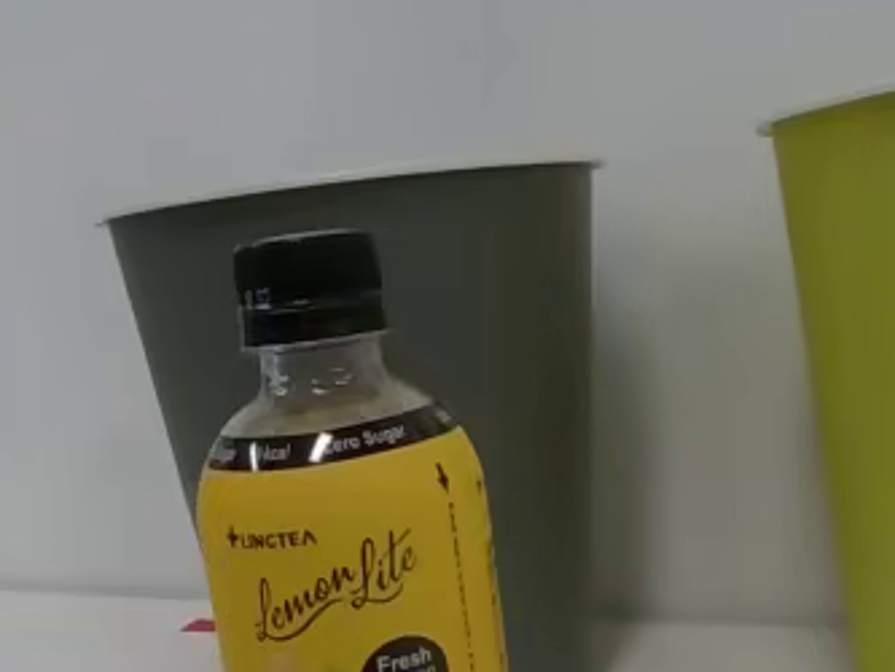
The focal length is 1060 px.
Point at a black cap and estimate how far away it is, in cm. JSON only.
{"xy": [307, 286], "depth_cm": 20.8}
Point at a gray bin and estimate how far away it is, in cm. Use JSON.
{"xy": [487, 294], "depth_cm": 37.6}
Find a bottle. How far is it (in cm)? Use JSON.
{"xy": [348, 549], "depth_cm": 20.5}
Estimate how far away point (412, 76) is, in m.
0.523
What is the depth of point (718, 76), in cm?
46.8
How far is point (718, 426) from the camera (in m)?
0.518
